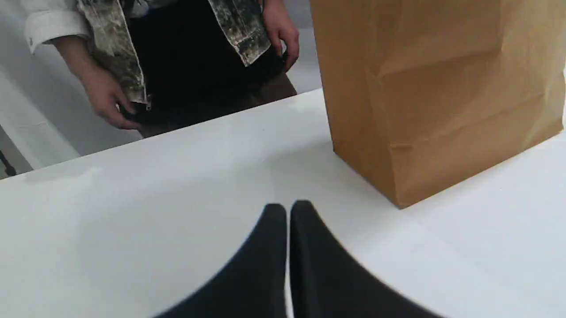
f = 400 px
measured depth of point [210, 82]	87.2cm
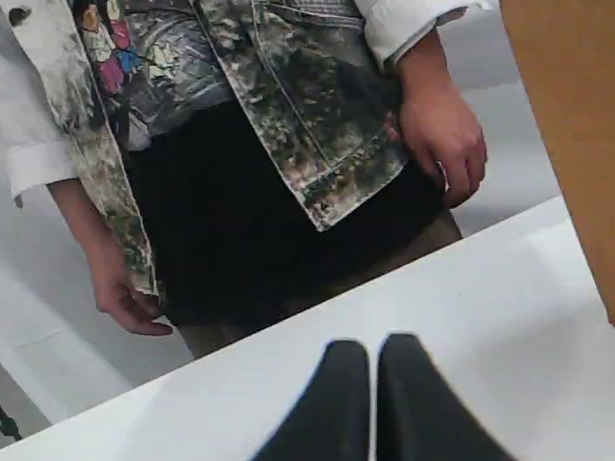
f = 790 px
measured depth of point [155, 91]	77.8cm
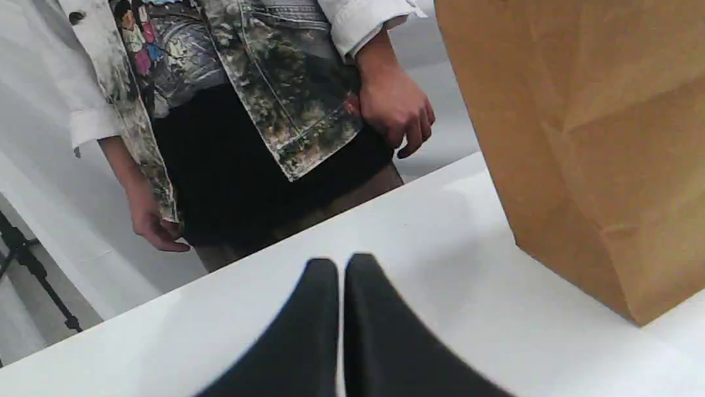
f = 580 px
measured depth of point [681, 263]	38.1cm
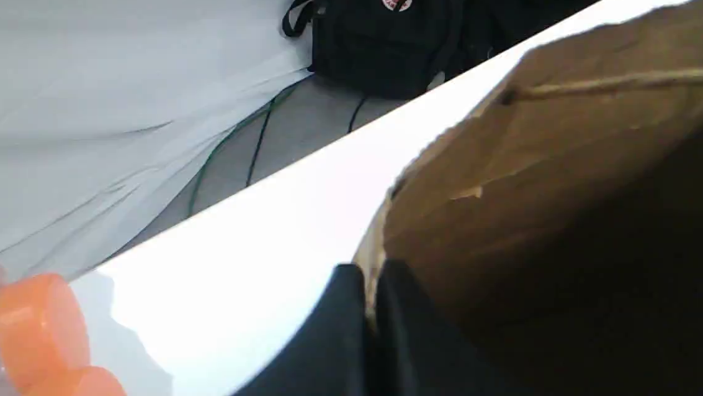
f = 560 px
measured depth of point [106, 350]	34.8cm
